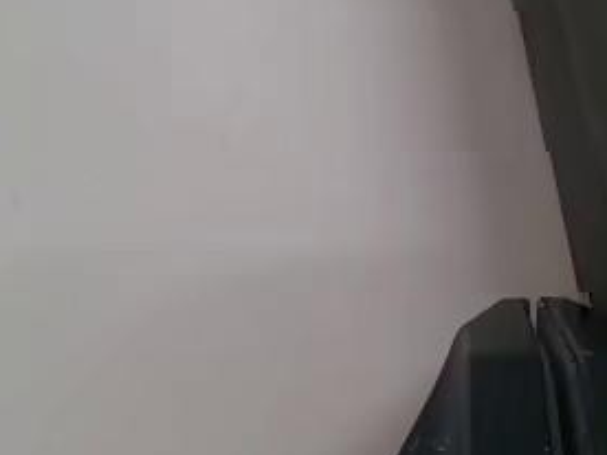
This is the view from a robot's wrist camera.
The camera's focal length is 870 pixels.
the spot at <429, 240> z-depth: 10.5cm.
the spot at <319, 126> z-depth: 11.3cm.
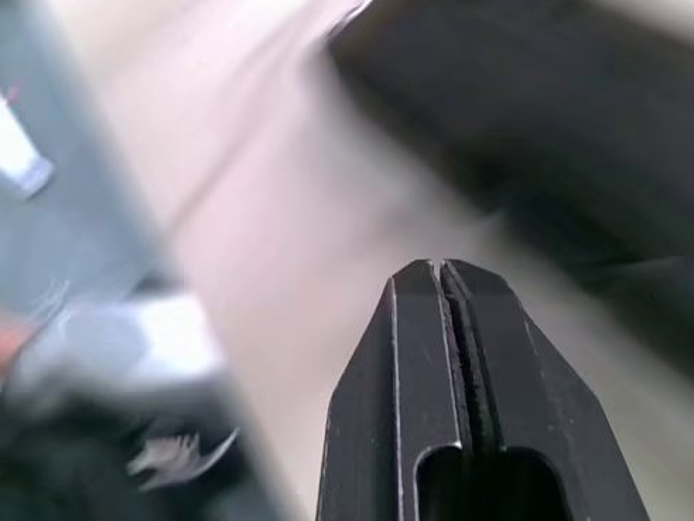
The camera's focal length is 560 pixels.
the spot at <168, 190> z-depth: 20.1cm.
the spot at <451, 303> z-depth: 7.8cm.
